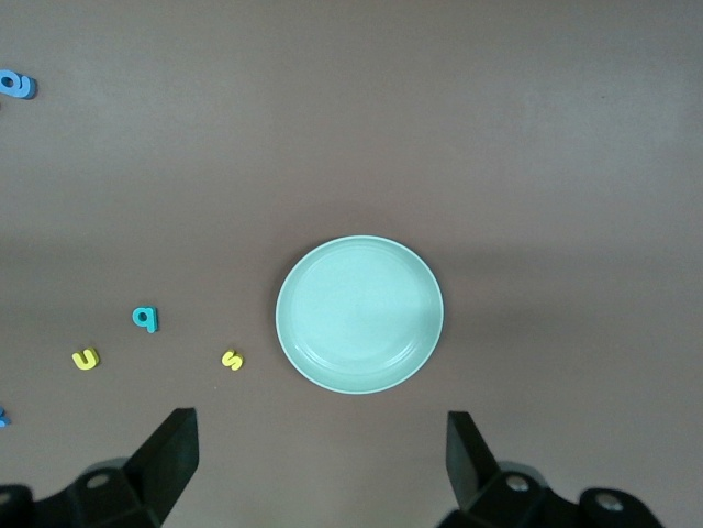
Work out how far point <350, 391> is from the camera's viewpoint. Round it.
About 53 cm.
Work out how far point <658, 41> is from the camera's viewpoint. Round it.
About 48 cm.
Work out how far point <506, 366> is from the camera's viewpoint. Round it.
About 56 cm.
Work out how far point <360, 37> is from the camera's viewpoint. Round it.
About 46 cm.
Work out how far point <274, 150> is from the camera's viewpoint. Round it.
About 48 cm.
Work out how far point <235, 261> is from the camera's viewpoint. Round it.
About 50 cm.
